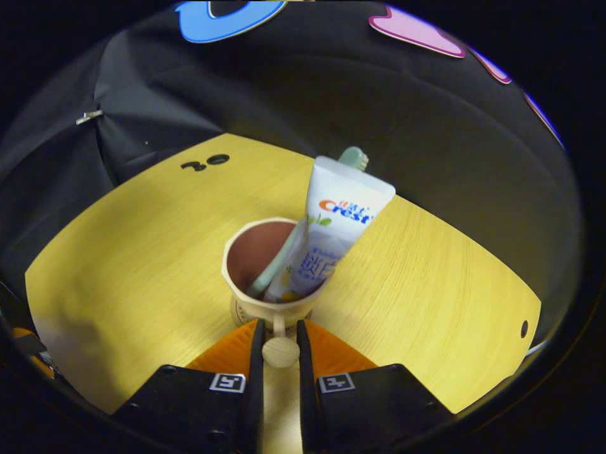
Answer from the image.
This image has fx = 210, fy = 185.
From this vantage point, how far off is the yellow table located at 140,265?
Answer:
8.5 inches
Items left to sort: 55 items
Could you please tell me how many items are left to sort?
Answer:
55 items
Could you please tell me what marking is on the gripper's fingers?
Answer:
Each finger has a small black and white square-patterned marker.
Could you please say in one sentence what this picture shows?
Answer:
A gripper is at the handle of a cup that holds a tube of Crest toothpaste and a toothbrush, on a yellow wooden surface.
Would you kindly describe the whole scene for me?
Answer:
A wide-angle view shows a light yellow wooden tabletop with a cup standing on it, holding a white Crest tube and a pale green toothbrush. Black and orange gripper fingers reach in from the bottom of the view to the cup's handle. Behind the table is dark fabric, with parts of blue and pink shapes visible at the top.
